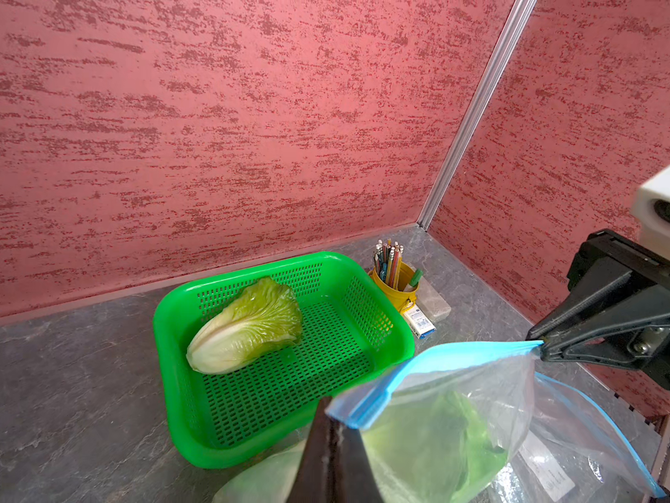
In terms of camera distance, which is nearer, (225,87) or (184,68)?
(184,68)

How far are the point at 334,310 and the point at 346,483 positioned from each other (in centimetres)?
55.6

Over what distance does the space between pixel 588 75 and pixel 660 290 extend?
2.255ft

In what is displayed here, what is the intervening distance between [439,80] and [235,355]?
72.4cm

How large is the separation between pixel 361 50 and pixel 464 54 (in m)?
0.326

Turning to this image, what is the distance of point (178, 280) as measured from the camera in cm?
60.1

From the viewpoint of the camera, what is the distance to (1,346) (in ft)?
1.370

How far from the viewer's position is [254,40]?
42.5 cm

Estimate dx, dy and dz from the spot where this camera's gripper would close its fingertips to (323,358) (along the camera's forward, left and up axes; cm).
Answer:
(42.8, 2.0, -13.5)

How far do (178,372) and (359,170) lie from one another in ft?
1.816

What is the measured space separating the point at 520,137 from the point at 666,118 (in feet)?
0.844

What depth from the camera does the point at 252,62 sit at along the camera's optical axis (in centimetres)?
44.2

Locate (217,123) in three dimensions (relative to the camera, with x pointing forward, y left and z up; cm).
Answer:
(46.7, 19.5, 19.9)

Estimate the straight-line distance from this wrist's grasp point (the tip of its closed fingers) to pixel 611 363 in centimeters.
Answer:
23.2

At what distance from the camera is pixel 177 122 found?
1.428 ft

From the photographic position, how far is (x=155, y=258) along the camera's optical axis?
55.8cm

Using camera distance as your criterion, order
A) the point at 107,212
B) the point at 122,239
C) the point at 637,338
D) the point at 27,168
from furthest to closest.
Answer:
the point at 122,239, the point at 107,212, the point at 27,168, the point at 637,338

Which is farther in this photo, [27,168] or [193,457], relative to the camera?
[27,168]

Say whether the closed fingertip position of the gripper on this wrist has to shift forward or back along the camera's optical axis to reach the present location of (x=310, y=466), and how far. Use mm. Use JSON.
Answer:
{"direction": "back", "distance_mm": 29}

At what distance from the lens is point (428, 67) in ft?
2.114

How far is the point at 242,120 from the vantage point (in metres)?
0.486

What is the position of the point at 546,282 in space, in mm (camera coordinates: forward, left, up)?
(767, -573, -78)

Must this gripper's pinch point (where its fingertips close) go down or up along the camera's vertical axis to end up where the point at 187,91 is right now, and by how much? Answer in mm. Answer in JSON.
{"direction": "up", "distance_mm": 273}

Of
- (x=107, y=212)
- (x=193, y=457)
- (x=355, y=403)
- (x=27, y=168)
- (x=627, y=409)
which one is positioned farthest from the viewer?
(x=627, y=409)

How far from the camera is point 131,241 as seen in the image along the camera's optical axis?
0.510 m

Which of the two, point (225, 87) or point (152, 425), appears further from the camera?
point (225, 87)

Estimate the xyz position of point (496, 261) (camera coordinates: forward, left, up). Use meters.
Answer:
(0.867, -0.495, -0.028)
